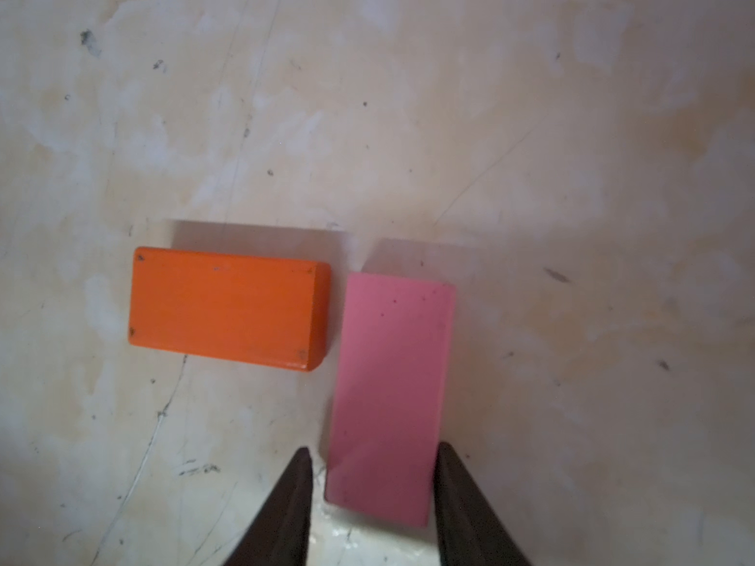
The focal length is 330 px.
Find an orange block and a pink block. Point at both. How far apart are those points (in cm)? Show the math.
Orange block: at (223, 307), depth ≈ 9.5 cm
Pink block: at (388, 396), depth ≈ 8.6 cm
Offset in the image plane ≈ 5.2 cm
Depth offset = 9.5 - 8.6 = 0.9 cm
Distance = √(offset in the image plane² + depth offset²) = √(5.2² + 0.9²) = 5.3 cm
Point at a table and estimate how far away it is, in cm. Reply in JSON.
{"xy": [48, 150], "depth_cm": 12.6}
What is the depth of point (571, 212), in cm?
9.1
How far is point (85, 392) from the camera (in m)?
0.123
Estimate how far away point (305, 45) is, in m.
0.106
